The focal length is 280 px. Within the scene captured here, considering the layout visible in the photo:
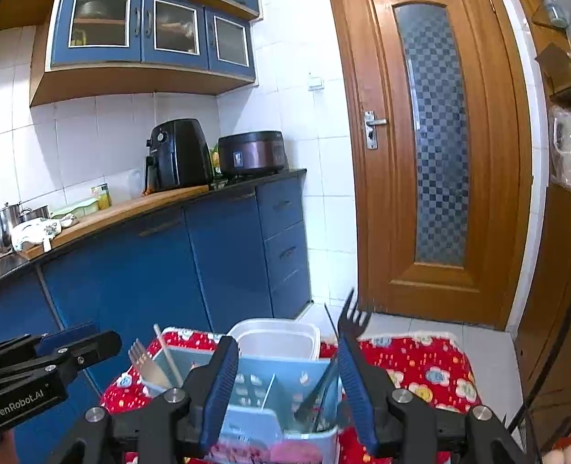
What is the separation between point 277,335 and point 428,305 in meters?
1.172

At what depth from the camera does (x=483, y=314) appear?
1.126 metres

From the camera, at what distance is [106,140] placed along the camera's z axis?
1.003 metres

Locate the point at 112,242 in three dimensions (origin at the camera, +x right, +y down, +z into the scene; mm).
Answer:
(-430, 11, 604)

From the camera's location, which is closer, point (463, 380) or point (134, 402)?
point (463, 380)

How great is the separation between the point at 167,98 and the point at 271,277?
107.2 centimetres

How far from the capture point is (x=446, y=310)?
4.017 ft

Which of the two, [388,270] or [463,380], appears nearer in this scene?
[463,380]

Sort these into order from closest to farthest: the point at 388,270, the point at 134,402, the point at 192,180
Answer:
1. the point at 134,402
2. the point at 192,180
3. the point at 388,270

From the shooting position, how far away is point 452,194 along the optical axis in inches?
43.36

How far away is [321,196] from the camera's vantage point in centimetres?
144.7

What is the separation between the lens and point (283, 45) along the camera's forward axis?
1272mm

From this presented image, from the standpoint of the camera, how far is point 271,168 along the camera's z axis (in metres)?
1.259

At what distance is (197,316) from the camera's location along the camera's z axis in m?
0.866

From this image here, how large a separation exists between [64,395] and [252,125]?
5.200 ft

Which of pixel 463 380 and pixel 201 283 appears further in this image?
pixel 201 283

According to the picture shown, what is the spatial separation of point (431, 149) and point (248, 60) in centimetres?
104.4

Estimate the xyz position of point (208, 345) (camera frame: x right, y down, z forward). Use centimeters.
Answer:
(-14.2, 20.3, 46.7)

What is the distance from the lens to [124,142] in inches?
42.53

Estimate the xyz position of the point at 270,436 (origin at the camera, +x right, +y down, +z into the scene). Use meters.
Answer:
(-0.013, 0.170, 0.190)

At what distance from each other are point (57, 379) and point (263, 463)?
0.724 ft

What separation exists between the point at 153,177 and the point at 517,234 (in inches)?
62.35

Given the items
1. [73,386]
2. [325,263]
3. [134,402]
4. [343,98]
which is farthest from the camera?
[325,263]
